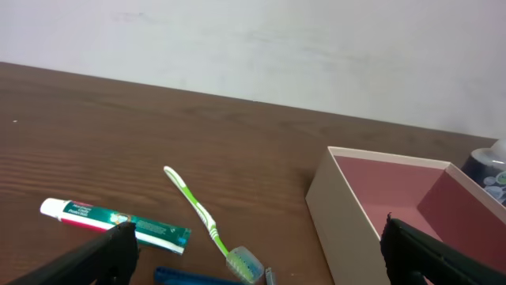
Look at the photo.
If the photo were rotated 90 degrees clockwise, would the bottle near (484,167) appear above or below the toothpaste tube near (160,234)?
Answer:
below
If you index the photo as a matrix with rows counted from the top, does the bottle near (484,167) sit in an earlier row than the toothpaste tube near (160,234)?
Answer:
yes
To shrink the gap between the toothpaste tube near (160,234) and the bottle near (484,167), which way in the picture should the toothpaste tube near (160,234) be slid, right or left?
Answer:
right
